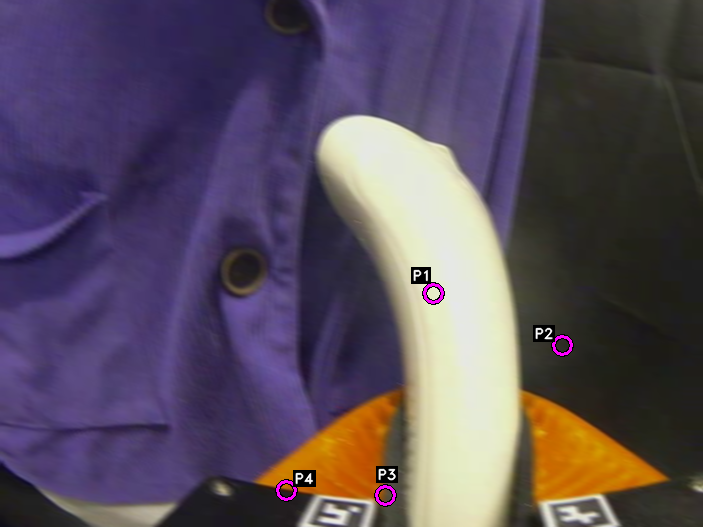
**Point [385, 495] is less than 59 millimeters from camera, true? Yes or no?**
No.

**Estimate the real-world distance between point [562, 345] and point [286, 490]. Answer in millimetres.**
About 692 millimeters.

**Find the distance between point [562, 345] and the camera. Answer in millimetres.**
About 663 millimeters.

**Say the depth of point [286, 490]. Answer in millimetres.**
About 82 millimeters.

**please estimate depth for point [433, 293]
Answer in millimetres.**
About 117 millimeters.

